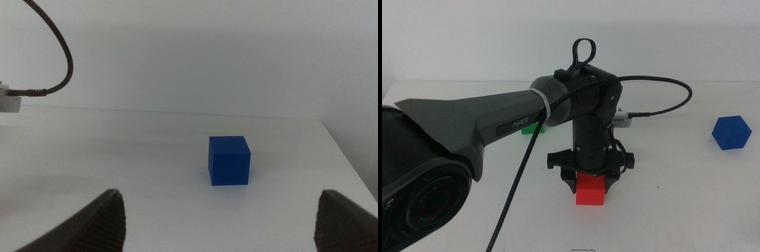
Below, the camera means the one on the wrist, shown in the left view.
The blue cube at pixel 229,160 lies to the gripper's right.
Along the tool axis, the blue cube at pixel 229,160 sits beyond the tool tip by 0.274 metres.
